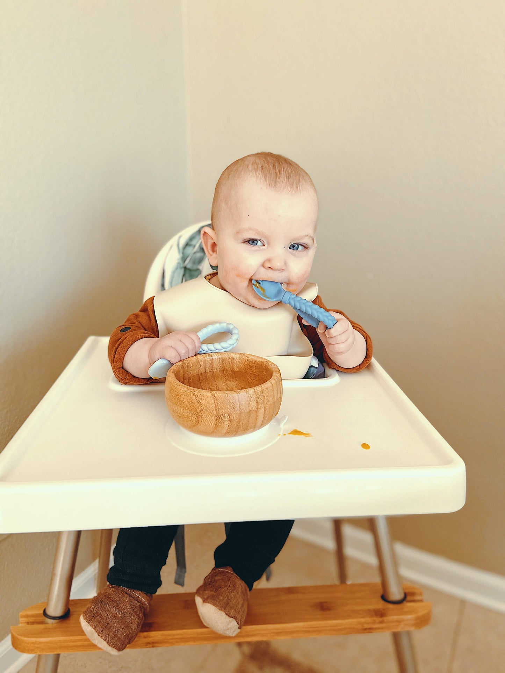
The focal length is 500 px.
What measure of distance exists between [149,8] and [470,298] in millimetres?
1050

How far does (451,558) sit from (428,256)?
0.79 metres

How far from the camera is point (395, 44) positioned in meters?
1.11

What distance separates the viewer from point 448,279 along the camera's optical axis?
3.85ft

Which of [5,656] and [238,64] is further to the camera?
[238,64]

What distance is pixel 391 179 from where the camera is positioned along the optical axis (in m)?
1.19

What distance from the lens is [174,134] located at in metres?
1.40

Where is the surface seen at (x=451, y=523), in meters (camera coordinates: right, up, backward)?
(0.51, -0.48, -1.30)

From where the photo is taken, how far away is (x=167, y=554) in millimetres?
760

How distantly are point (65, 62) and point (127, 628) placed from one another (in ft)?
3.39

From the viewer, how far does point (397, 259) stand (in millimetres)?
1231

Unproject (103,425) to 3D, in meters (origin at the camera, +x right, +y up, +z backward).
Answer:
(-0.18, -0.11, -0.62)

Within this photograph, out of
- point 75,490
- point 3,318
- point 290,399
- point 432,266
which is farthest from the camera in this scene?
point 432,266

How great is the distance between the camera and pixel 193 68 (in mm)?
1393

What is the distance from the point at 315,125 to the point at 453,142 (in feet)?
1.11

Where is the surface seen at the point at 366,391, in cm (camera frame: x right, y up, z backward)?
(16, -8, -72)

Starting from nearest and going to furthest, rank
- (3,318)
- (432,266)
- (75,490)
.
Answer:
(75,490) → (3,318) → (432,266)

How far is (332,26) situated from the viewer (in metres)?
1.18

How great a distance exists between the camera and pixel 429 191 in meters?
1.15

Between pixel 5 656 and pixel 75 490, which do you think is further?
pixel 5 656

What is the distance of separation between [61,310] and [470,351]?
3.08 feet

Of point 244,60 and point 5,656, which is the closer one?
point 5,656

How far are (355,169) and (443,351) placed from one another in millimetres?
490
